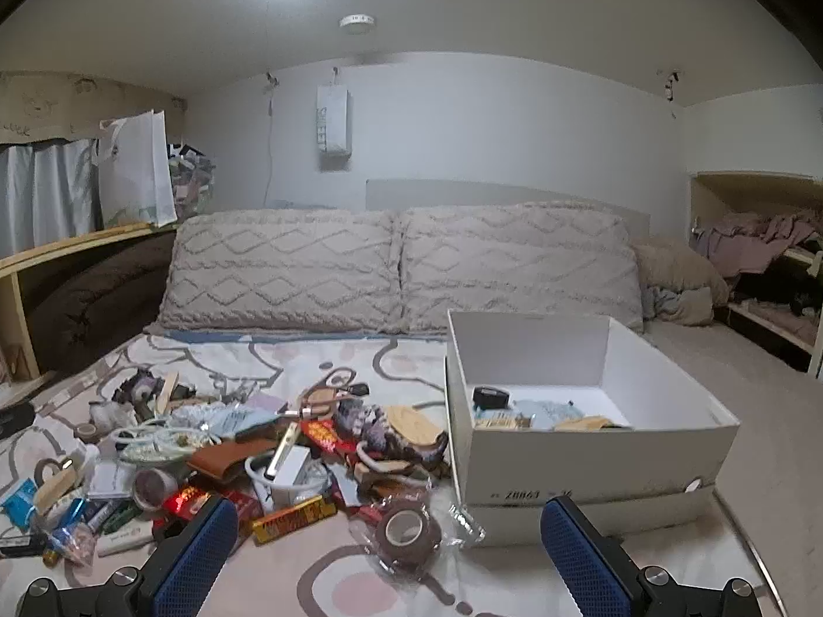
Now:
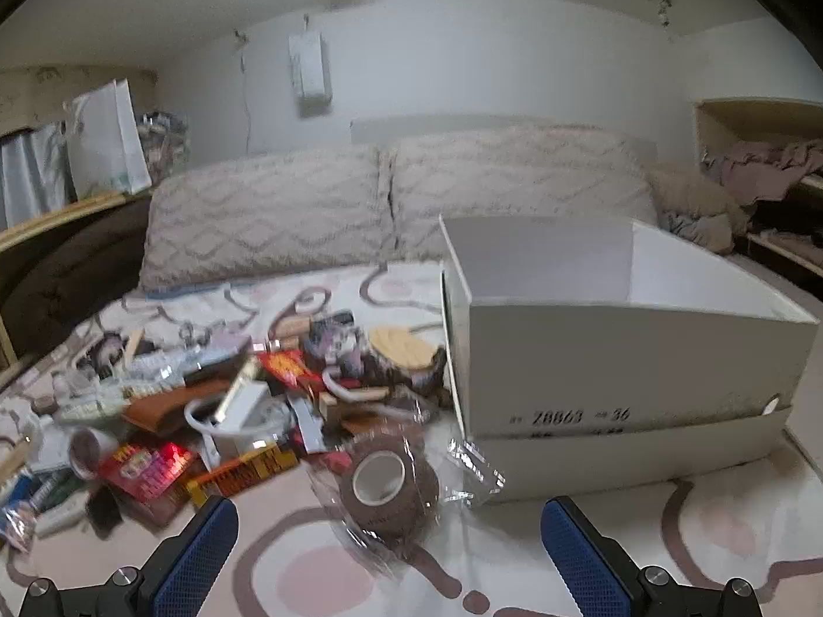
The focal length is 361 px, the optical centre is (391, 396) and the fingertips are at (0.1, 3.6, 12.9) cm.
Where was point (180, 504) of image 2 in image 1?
[244, 538]
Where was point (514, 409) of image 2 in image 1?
[495, 488]
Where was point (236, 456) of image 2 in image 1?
[290, 504]
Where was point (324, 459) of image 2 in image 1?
[360, 512]
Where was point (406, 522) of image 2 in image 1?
[421, 557]
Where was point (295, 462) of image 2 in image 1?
[334, 512]
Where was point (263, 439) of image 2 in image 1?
[310, 493]
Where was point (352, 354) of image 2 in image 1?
[373, 428]
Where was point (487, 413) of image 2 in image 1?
[477, 491]
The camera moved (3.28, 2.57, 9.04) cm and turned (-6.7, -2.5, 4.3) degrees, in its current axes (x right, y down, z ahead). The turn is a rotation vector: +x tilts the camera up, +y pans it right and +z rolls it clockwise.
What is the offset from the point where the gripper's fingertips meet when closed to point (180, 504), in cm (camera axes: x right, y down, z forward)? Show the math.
Same point in image 1: (244, 538)
Lens distortion: too large to triangulate
Estimated depth ≈ 19.9 cm
Right of the camera ≈ -13.7 cm
Down from the camera ≈ 7.0 cm
Offset = (right, down, depth) - fingertips = (-13.7, 7.0, 19.9) - (0.1, 3.6, 12.9) = (-13.8, 3.4, 7.0) cm
Between the fingers? no
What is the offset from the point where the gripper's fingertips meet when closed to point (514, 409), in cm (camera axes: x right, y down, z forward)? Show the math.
Same point in image 1: (495, 488)
Lens distortion: too large to triangulate
Estimated depth ≈ 15.8 cm
Right of the camera ≈ 5.6 cm
Down from the camera ≈ 0.6 cm
Offset = (right, down, depth) - fingertips = (5.6, 0.6, 15.8) - (0.1, 3.6, 12.9) = (5.5, -3.0, 2.9) cm
Between the fingers? no
